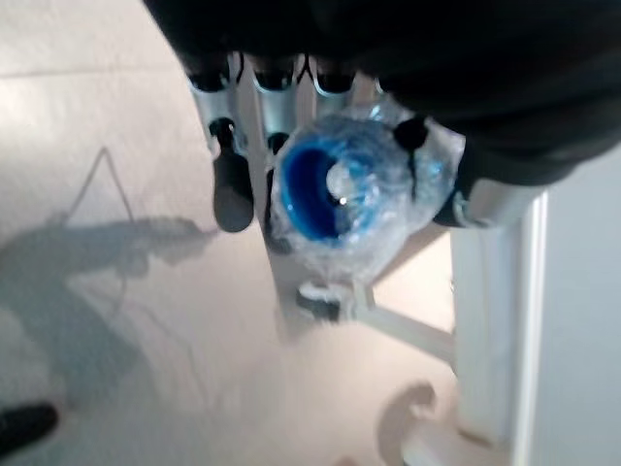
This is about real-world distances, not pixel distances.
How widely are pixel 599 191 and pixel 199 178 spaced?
0.554 meters

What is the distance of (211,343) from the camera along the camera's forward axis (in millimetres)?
612

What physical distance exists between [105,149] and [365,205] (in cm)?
53.4

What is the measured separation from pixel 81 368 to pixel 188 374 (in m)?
0.173

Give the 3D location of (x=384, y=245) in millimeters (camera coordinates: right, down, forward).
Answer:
(23, -2, 103)

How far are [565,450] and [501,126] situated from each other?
396 mm

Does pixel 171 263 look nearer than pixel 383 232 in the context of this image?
No

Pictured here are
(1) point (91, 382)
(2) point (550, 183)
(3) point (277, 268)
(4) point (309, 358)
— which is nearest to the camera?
(2) point (550, 183)

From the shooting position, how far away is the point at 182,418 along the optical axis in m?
0.591

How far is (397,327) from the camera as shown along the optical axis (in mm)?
651

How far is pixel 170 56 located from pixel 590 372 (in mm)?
703

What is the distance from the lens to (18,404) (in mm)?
437

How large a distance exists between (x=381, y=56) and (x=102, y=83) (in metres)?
0.572

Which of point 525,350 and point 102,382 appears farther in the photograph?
point 102,382

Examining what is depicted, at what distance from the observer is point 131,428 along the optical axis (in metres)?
0.534

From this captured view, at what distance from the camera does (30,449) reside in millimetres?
445

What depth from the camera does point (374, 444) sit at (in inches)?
38.47

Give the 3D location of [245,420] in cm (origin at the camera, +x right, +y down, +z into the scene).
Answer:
(-16.0, 38.0, 67.8)

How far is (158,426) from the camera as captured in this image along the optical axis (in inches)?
22.18

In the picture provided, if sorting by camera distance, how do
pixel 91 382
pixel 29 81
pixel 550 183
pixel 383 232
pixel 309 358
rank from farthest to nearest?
pixel 309 358, pixel 91 382, pixel 29 81, pixel 383 232, pixel 550 183

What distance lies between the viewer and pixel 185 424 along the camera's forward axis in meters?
0.596

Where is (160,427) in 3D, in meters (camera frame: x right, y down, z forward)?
(-0.291, 0.330, 0.566)
